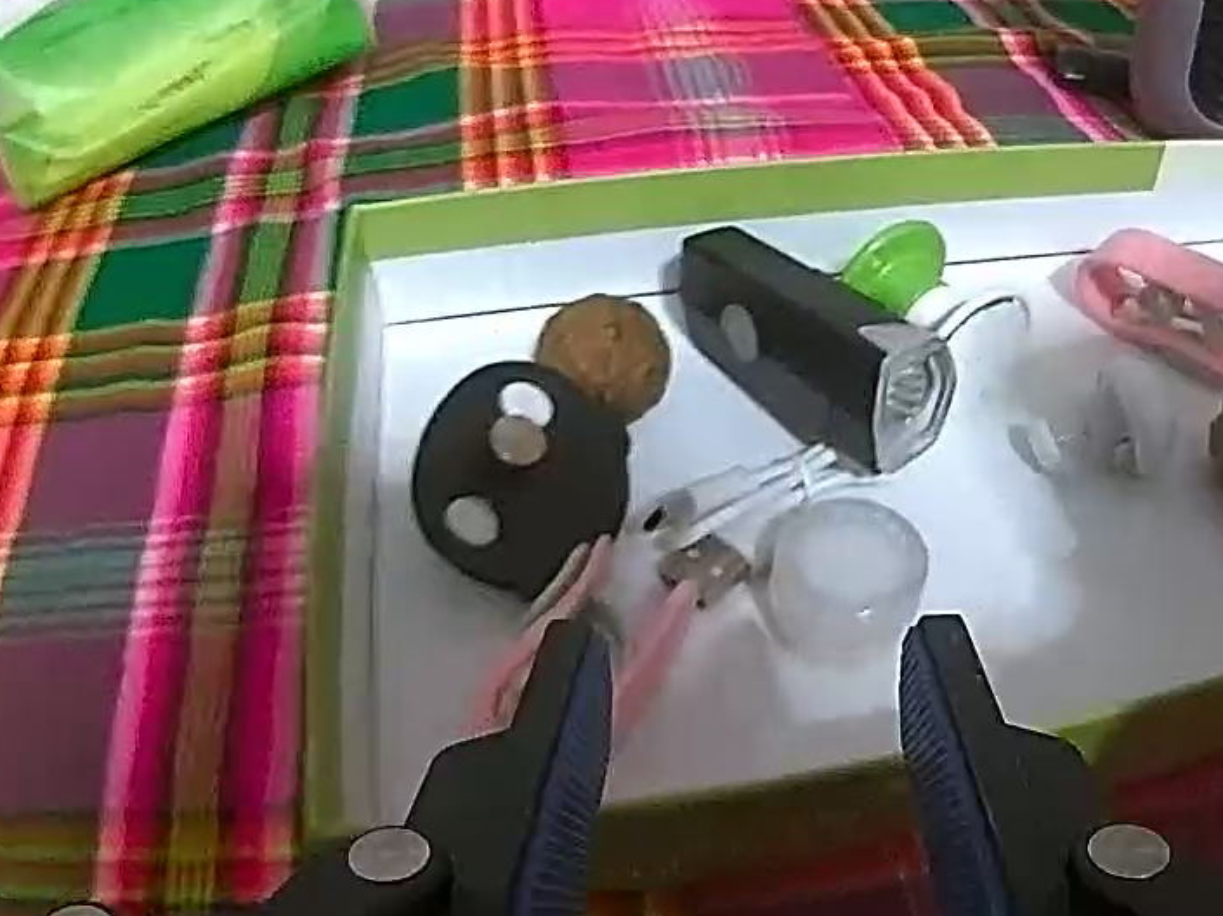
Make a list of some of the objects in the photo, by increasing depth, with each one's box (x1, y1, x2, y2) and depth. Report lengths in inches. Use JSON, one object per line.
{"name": "black round disc", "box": [409, 361, 630, 600], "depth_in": 7.3}
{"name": "green plastic object", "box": [838, 219, 947, 316], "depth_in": 9.0}

